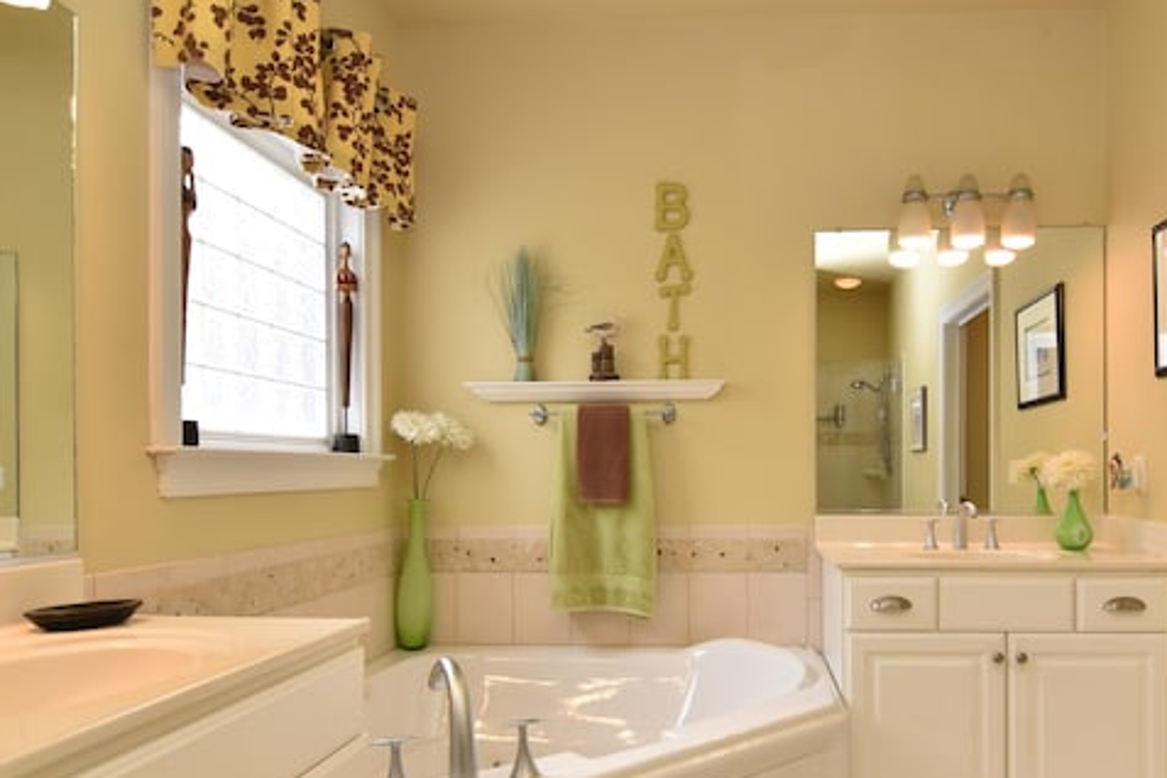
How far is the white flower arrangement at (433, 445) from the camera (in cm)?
265.8
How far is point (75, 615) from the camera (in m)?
1.31
